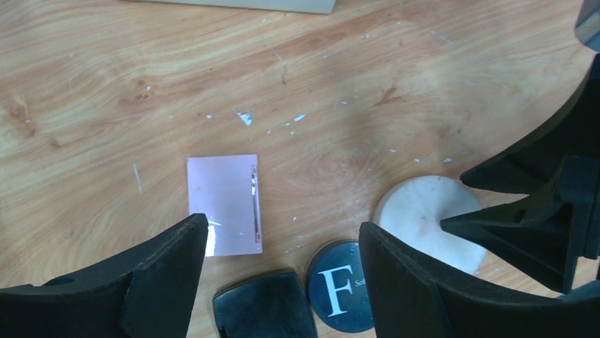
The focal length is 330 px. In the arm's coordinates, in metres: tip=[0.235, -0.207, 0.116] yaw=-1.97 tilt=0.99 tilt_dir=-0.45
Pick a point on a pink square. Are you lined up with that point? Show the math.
Pink square: pixel (221, 176)
Where the gripper would land if lowered straight down: (274, 224)
Error right in the picture ≈ -0.041 m
Error up in the picture ≈ 0.035 m
Picture right, in the arm's axes = (cos(yaw), sin(yaw)) = (cos(-1.97), sin(-1.97)) = (-0.389, -0.921)
Picture up, in the arm's axes = (-sin(yaw), cos(yaw)) = (0.921, -0.389)
Move = error right · picture right + error up · picture up = -0.041 · (-0.389, -0.921) + 0.035 · (0.921, -0.389) = (0.048, 0.024) m
Goal = tip + move = (0.235, -0.207) + (0.048, 0.024) = (0.283, -0.183) m
Distance to move = √(0.048² + 0.024²) = 0.054 m
Lined up (within 0.02 m)? 0.054 ≥ 0.02, so no
